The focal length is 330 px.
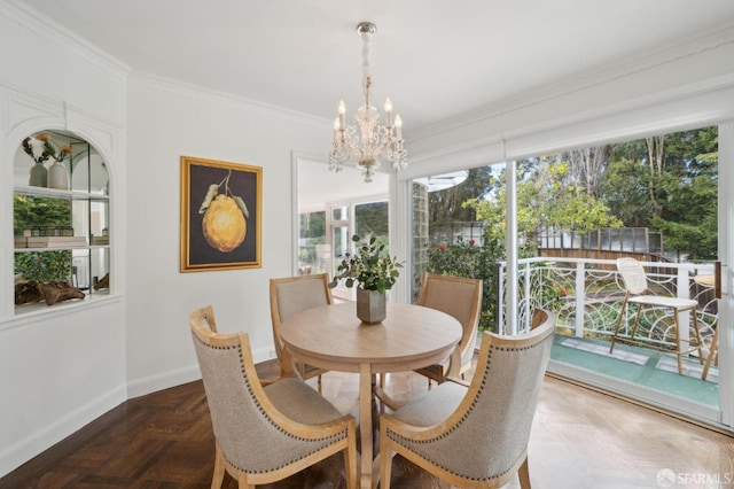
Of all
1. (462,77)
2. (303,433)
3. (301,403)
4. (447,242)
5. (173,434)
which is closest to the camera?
(303,433)

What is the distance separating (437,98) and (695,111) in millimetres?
1826

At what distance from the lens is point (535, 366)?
1.17m

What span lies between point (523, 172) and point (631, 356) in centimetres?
207

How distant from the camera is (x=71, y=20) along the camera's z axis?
197 cm

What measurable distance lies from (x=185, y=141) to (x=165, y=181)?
389 mm

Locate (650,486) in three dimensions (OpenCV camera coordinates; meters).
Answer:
(1.46, 1.24, 1.70)

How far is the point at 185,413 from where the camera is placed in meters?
2.40

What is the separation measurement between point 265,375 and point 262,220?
1458mm

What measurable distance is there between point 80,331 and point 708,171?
451cm

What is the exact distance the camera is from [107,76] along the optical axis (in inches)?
94.6

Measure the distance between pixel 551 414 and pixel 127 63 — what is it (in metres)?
4.02

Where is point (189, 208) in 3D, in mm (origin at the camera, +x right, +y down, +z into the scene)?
(-1523, -311, 2842)

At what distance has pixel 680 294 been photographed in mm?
2740

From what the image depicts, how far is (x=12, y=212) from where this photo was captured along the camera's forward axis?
6.02ft

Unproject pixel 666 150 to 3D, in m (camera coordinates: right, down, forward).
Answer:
(2.38, -0.74, 2.62)

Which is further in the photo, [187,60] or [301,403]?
[187,60]

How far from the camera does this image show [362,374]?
149 cm

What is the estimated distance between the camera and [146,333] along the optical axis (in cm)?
268

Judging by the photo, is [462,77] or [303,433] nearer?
[303,433]

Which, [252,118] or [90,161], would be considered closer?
[90,161]

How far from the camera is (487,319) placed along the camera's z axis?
388cm

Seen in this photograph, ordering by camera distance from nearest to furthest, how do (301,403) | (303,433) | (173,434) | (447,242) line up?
(303,433) < (301,403) < (173,434) < (447,242)
